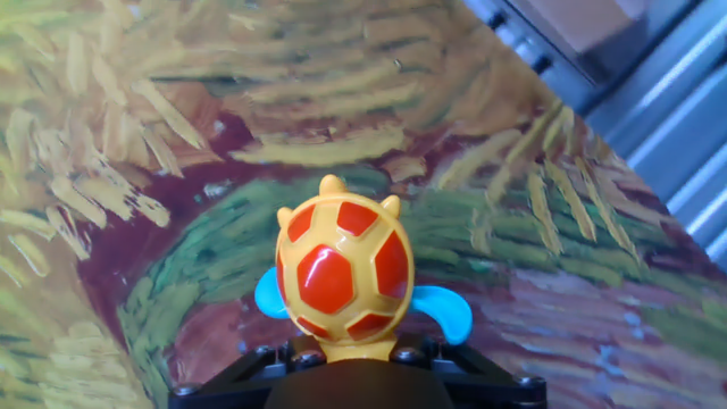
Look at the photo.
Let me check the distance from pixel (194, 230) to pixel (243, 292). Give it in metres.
approx. 0.048 metres
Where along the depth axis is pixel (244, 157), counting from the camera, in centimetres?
approx. 31.3 centimetres
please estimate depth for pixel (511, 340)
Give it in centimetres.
approx. 31.8 centimetres
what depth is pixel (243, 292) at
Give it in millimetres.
approx. 314 millimetres
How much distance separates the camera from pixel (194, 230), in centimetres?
approx. 31.3 centimetres
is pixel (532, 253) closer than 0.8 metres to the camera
yes
